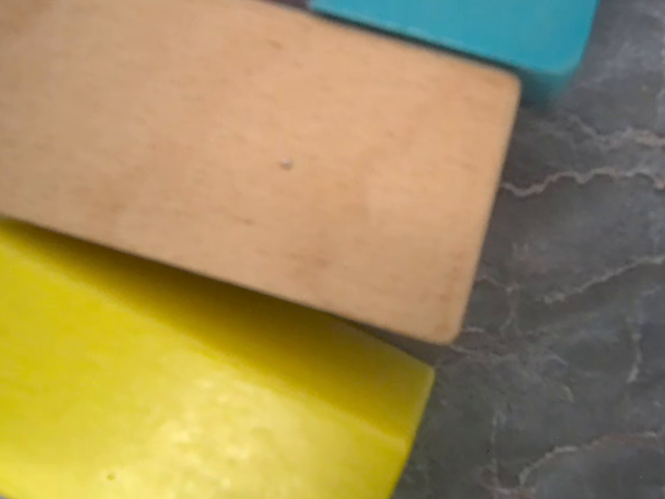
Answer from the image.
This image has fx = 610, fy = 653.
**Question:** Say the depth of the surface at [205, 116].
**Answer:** About 76 millimetres from the camera.

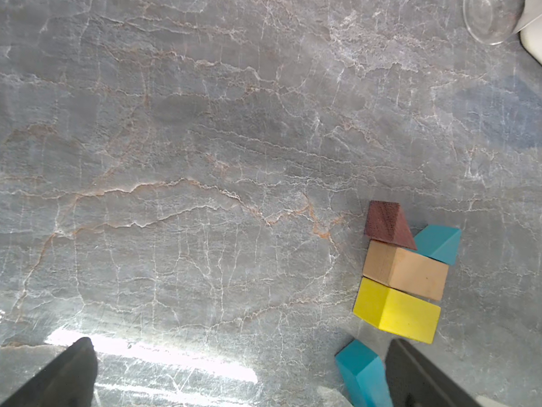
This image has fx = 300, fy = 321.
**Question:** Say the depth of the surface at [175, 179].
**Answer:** About 189 millimetres from the camera.

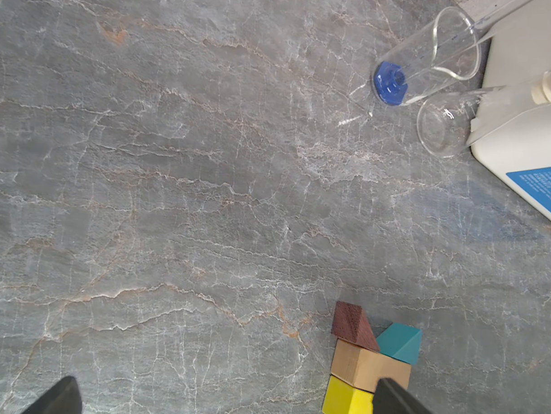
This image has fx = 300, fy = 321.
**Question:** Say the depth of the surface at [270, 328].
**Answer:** About 247 millimetres from the camera.

